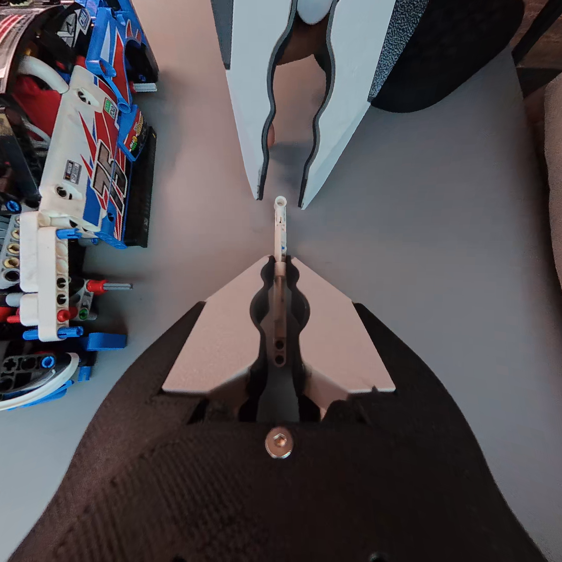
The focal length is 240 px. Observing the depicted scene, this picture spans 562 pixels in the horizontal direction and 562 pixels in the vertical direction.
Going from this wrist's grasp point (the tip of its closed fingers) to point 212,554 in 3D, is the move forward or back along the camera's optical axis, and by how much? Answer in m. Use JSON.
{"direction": "back", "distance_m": 0.116}

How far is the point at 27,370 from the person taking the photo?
0.336ft

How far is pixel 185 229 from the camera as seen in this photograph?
6.39 inches

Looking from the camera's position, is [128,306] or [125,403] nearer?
[125,403]

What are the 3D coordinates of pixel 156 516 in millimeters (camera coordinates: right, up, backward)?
(-21, -40, -41)

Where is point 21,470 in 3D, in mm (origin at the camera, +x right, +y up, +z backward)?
(-134, -98, -122)

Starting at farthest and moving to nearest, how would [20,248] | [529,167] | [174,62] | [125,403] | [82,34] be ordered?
[174,62]
[529,167]
[82,34]
[20,248]
[125,403]

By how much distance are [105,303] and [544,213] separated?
304 millimetres

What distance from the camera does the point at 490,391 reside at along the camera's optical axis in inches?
5.31

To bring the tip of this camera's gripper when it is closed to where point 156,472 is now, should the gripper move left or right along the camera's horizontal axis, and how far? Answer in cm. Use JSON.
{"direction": "left", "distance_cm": 2.4}

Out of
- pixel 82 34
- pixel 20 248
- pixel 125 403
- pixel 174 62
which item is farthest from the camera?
pixel 174 62

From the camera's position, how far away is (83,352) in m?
0.13

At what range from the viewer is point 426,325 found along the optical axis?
5.72 inches

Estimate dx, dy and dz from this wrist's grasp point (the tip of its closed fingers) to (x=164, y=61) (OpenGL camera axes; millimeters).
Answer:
(-102, 178, -54)

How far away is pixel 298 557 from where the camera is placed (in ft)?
0.12

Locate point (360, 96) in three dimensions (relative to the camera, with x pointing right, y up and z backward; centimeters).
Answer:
(3.9, 9.2, -11.7)

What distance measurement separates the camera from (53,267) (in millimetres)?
112

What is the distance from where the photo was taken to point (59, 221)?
0.396 ft

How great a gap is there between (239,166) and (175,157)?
0.161 ft

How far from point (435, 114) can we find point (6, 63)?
26.6cm

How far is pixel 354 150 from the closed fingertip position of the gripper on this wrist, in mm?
107

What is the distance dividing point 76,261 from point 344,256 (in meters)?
0.17

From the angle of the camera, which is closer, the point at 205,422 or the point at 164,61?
the point at 205,422

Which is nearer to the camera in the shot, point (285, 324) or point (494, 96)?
point (285, 324)

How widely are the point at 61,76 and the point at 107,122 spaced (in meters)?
0.03

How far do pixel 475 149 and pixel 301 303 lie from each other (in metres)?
0.20

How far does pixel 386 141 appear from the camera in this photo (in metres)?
0.18
